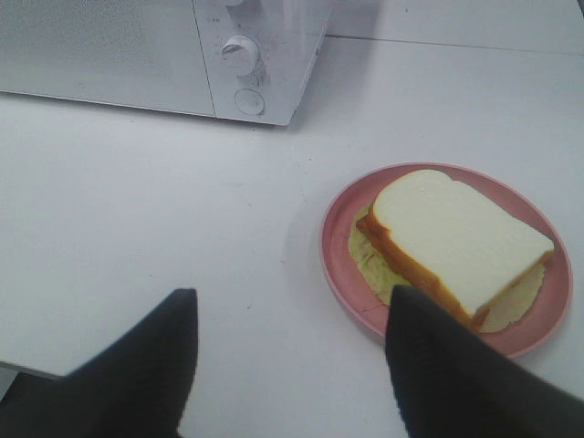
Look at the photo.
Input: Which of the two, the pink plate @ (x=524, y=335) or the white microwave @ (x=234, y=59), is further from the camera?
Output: My answer is the white microwave.
